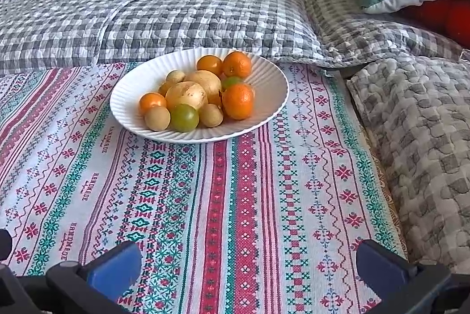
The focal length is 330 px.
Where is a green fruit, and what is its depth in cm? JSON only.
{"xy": [184, 117], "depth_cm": 33.7}
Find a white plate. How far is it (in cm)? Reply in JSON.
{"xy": [269, 83], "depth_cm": 40.5}
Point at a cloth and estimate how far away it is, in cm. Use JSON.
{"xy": [249, 228], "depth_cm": 28.4}
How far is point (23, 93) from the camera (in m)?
0.450
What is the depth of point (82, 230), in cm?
27.8
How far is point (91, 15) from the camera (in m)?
0.517
